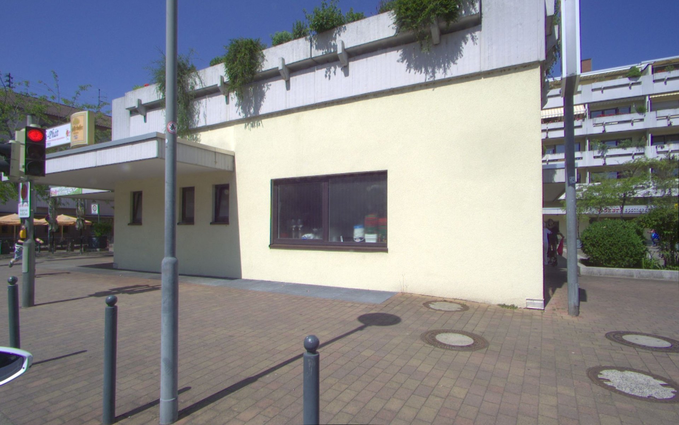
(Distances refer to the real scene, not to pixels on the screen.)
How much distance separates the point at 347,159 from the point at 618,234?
8341mm

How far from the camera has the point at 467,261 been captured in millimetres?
6155

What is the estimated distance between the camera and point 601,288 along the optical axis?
7969 millimetres

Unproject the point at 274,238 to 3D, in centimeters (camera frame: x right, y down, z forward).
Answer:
(-155, 44, 829)

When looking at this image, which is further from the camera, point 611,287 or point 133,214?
point 133,214

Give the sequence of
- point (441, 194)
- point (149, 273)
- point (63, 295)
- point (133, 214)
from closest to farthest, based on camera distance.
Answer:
point (441, 194) → point (63, 295) → point (149, 273) → point (133, 214)

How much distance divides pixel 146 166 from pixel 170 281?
8.88 ft

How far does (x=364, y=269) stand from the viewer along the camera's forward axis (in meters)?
7.08

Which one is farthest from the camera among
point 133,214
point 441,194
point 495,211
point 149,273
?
point 133,214

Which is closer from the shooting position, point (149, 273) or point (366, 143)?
point (366, 143)

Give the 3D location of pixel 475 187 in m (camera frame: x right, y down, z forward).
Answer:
(2.39, -0.53, 6.15)

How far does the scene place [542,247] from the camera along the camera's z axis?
18.4ft

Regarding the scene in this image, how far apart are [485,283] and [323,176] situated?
12.7ft

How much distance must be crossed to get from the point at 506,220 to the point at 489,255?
0.64m

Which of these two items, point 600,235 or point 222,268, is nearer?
point 222,268

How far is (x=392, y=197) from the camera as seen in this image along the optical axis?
681cm

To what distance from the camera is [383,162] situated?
690 centimetres

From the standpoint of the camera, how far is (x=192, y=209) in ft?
31.9

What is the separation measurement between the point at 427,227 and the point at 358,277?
173 cm

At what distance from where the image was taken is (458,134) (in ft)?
20.5

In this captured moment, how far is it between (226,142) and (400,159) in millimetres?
4776

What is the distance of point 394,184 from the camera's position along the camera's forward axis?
6.80m

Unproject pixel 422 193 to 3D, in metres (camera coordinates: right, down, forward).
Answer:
(1.57, -0.45, 6.56)
